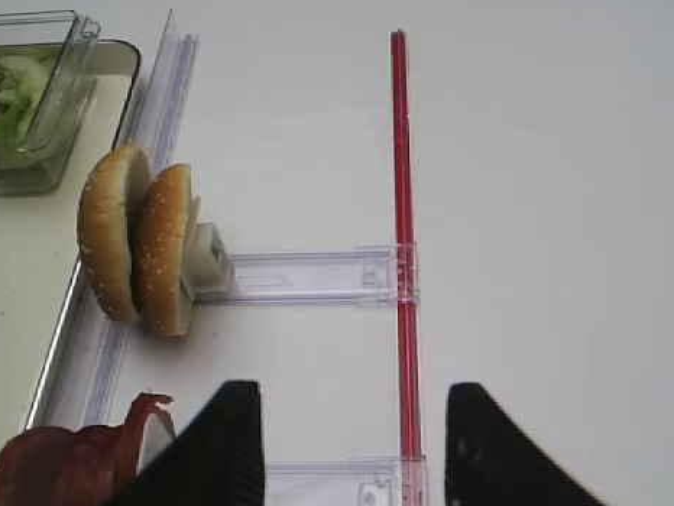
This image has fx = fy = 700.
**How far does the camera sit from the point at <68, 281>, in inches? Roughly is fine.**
around 16 in

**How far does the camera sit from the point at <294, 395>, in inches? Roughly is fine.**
around 14 in

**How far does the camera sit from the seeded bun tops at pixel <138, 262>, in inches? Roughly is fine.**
around 13 in

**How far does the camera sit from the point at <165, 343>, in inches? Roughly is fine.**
around 15 in

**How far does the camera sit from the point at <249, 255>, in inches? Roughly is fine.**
around 16 in

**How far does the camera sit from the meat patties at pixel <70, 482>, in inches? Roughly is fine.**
around 11 in

